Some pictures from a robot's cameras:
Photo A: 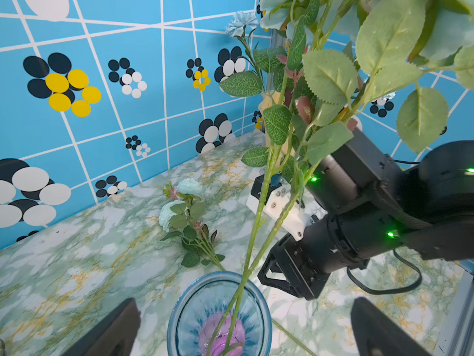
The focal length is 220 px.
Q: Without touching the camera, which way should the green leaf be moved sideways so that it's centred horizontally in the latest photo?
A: Left
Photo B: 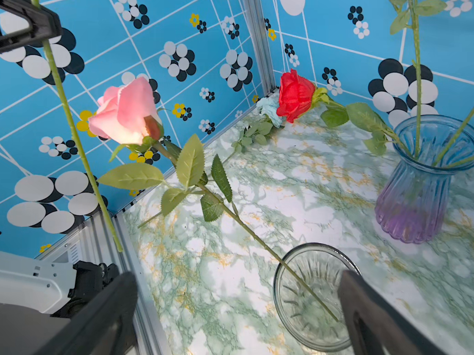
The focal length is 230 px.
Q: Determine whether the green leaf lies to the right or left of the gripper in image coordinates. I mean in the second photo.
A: Left
